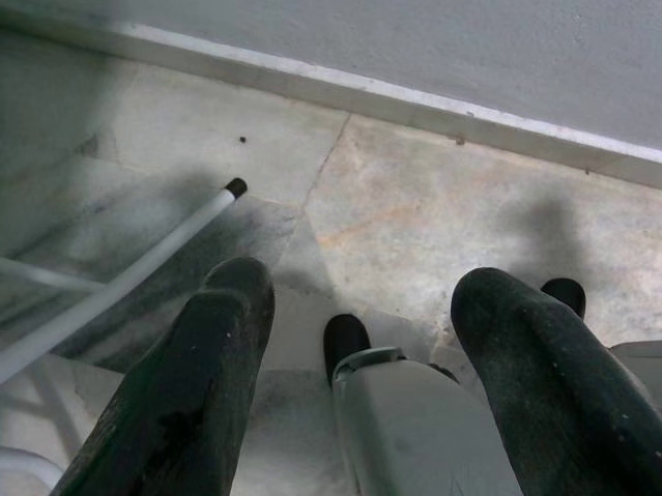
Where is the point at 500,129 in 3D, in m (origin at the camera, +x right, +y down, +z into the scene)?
(0.240, -0.167, 0.595)

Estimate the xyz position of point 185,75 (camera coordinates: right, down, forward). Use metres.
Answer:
(-0.237, -0.282, 0.689)

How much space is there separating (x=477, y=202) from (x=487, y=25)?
283 mm

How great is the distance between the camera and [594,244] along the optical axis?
2.091 feet

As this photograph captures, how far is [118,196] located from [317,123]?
0.340m

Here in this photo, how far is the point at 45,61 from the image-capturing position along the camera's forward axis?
74.8 centimetres

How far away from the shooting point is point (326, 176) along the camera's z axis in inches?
26.20

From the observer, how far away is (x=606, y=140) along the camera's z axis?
1.855 ft

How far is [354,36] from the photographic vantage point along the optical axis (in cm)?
49.8

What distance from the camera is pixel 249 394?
0.269ft

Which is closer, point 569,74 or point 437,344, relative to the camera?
point 569,74

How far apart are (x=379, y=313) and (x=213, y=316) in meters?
0.588

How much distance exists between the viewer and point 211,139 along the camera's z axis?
2.226 feet

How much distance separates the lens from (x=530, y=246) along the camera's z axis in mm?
642

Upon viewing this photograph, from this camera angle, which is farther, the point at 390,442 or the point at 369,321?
the point at 369,321

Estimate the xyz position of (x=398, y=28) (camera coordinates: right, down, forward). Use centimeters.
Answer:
(7.4, -24.2, 46.3)

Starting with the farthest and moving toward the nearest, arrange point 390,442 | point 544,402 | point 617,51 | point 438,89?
point 438,89
point 617,51
point 390,442
point 544,402

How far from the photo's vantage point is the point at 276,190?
0.668 meters

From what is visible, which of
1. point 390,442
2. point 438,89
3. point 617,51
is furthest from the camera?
point 438,89

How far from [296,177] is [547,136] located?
365 mm

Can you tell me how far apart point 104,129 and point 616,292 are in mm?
851

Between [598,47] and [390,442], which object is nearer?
[390,442]

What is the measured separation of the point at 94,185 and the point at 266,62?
348mm
